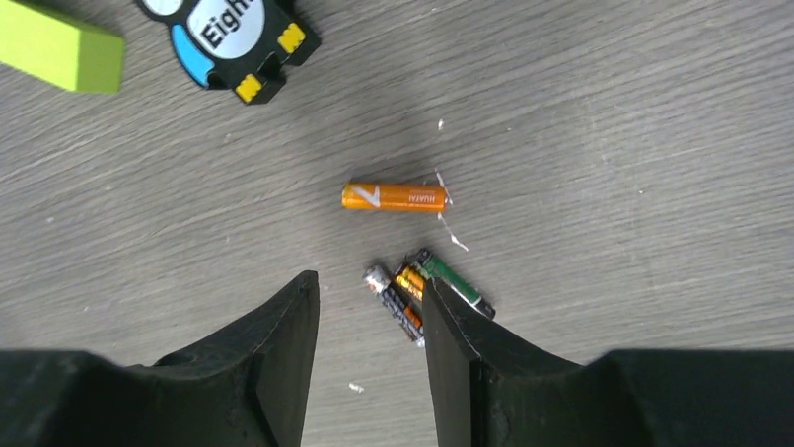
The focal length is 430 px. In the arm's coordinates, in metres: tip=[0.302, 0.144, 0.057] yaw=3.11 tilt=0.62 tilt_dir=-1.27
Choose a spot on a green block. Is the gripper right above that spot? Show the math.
Green block: at (36, 39)
Going straight down, the gripper lands at: (394, 247)
Offset right in the image: about -0.138 m
Offset up in the image: about 0.085 m
Image right, in the arm's axes = (cos(yaw), sin(yaw)) = (cos(3.11), sin(3.11)) = (-1.000, 0.032)
Image up, in the arm's axes = (-sin(yaw), cos(yaw)) = (-0.032, -1.000)
Move = offset right * image right + offset up * image up = -0.138 * (-1.000, 0.032) + 0.085 * (-0.032, -1.000) = (0.135, -0.089) m
Goal = tip + move = (0.302, 0.144) + (0.135, -0.089) = (0.437, 0.055) m
Distance to move = sqrt(0.135^2 + (-0.089)^2) = 0.162 m
Lined up (within 0.02 m)? 0.162 >= 0.02, so no
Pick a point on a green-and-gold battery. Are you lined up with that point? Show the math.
Green-and-gold battery: at (429, 265)
Going straight down, the gripper lands at: (394, 247)
Offset right in the image: about 0.016 m
Offset up in the image: about -0.005 m
Image right, in the arm's axes = (cos(yaw), sin(yaw)) = (cos(3.11), sin(3.11)) = (-1.000, 0.032)
Image up, in the arm's axes = (-sin(yaw), cos(yaw)) = (-0.032, -1.000)
Move = offset right * image right + offset up * image up = 0.016 * (-1.000, 0.032) + (-0.005) * (-0.032, -1.000) = (-0.016, 0.006) m
Goal = tip + move = (0.302, 0.144) + (-0.016, 0.006) = (0.286, 0.150) m
Distance to move = sqrt((-0.016)^2 + 0.006^2) = 0.017 m
Lined up (within 0.02 m)? 0.017 < 0.02, so yes
